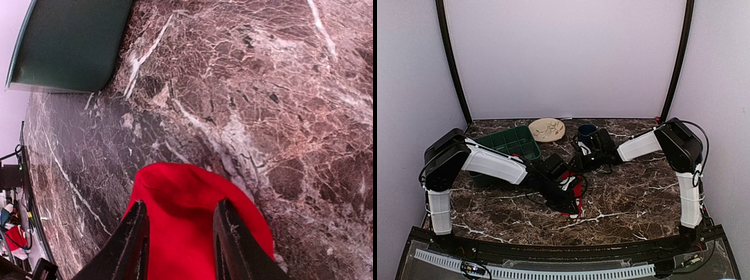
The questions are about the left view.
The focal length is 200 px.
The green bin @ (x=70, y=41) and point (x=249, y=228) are 158 mm apart.
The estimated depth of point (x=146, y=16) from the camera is 139 mm.
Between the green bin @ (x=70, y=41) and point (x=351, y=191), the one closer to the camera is point (x=351, y=191).
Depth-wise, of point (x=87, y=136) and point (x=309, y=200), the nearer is point (x=309, y=200).
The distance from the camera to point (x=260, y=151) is 83 mm.
